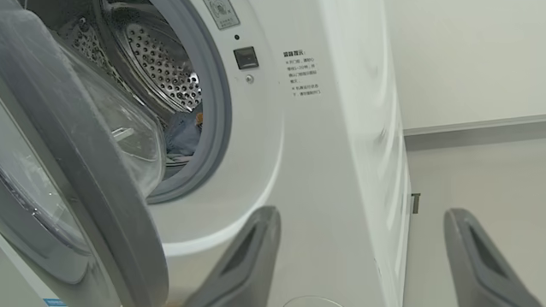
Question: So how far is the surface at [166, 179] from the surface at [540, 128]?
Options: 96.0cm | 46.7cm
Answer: 96.0cm

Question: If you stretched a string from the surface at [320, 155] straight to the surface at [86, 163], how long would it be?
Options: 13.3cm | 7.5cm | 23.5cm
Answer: 23.5cm

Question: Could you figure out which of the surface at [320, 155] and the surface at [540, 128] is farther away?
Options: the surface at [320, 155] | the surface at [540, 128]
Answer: the surface at [540, 128]

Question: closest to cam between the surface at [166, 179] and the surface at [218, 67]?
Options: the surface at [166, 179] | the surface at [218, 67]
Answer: the surface at [218, 67]

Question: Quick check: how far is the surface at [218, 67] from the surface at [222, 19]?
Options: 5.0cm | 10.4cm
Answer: 5.0cm

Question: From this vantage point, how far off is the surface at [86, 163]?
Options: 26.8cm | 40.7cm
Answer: 26.8cm

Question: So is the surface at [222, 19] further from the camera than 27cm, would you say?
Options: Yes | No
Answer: Yes

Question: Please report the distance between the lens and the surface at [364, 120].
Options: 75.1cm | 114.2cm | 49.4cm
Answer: 49.4cm

